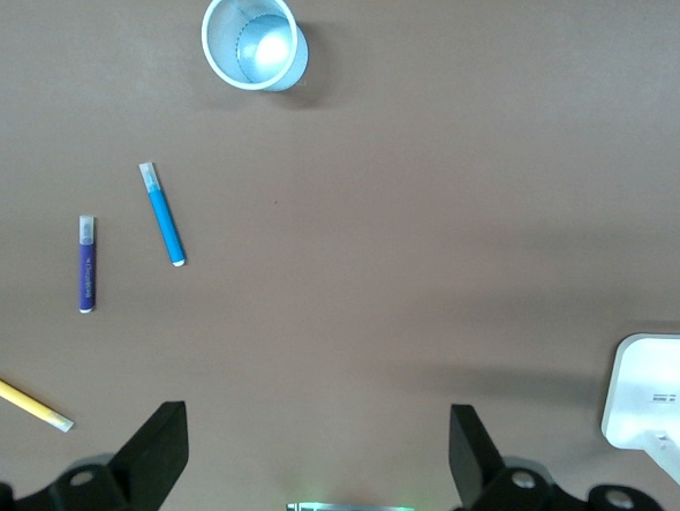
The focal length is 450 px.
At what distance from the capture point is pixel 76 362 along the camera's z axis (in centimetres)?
63.7

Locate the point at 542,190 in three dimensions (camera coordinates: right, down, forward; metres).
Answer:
(0.243, -0.077, 0.526)

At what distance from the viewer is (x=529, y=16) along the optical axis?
475mm

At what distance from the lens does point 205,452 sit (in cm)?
66.4

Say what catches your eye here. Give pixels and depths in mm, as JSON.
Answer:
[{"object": "blue cup", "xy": [255, 38], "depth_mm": 494}]

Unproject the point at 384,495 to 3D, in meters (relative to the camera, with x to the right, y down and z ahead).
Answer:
(0.067, 0.359, 0.663)

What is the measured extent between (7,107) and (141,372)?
374mm

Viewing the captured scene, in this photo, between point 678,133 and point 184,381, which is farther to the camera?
point 184,381

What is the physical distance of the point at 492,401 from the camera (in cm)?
60.8

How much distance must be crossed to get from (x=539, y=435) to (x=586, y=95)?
0.453m

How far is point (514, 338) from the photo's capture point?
1.902ft

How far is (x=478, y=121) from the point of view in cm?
50.9

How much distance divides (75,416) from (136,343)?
6.49 inches

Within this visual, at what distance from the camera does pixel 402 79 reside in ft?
1.649

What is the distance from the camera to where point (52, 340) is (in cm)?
63.0

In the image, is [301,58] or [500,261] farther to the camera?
[500,261]

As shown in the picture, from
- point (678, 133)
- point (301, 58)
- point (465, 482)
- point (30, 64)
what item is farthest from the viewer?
point (30, 64)

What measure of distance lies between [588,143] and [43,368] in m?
0.782
